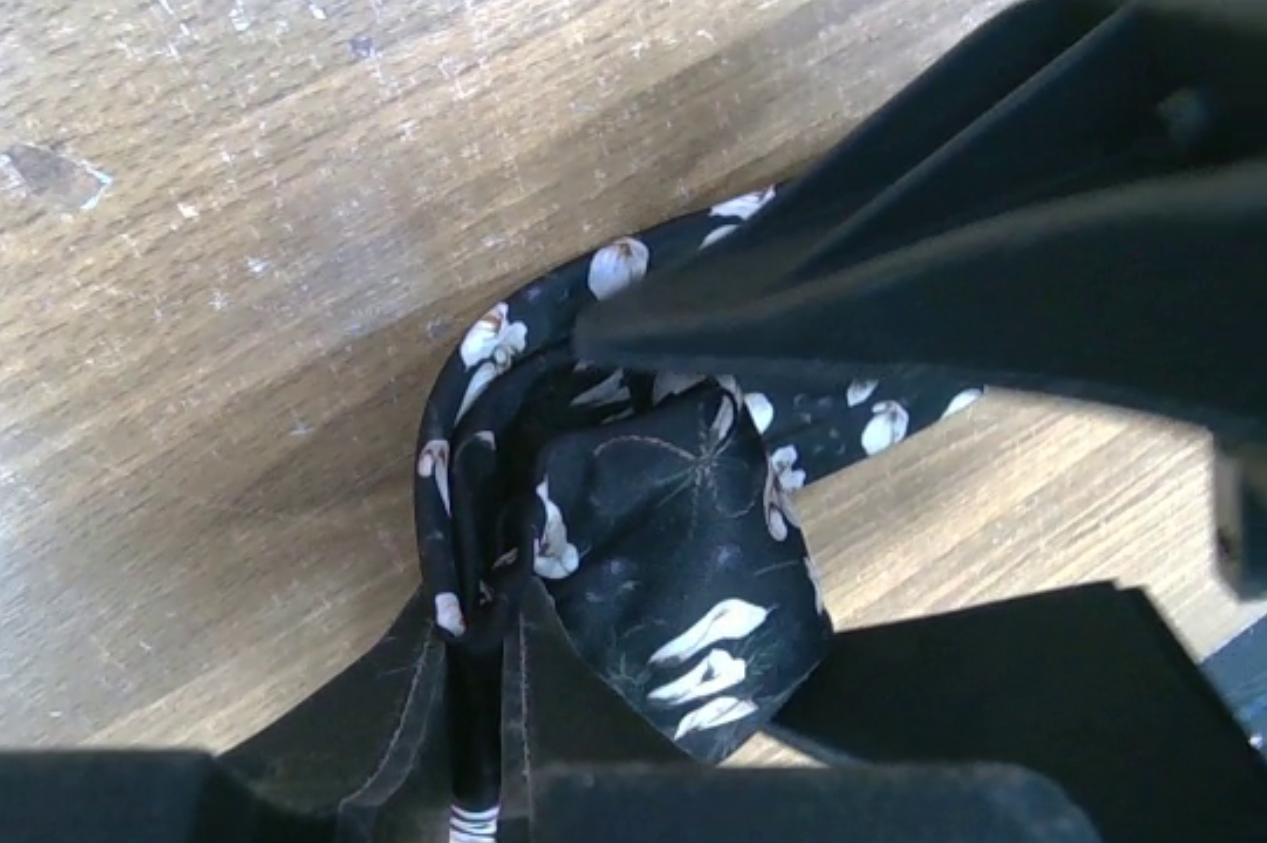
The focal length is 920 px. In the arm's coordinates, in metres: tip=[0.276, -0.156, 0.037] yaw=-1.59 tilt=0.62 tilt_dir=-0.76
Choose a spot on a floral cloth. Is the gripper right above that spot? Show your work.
Floral cloth: pixel (638, 490)
Spot straight below the gripper: (437, 535)
Gap right in the image ≈ 0.022 m
Gap up in the image ≈ 0.019 m
Image right, in the arm's axes = (cos(yaw), sin(yaw)) = (cos(-1.59), sin(-1.59)) = (-0.019, -1.000)
Image up, in the arm's axes = (-sin(yaw), cos(yaw)) = (1.000, -0.019)
Move = gap right × image right + gap up × image up = 0.022 × (-0.019, -1.000) + 0.019 × (1.000, -0.019) = (0.019, -0.022) m
Goal = tip + move = (0.276, -0.156) + (0.019, -0.022) = (0.295, -0.178) m
Length of the move = √(0.019² + (-0.022)²) = 0.029 m
Lined up (within 0.02 m)? 0.029 ≥ 0.02, so no
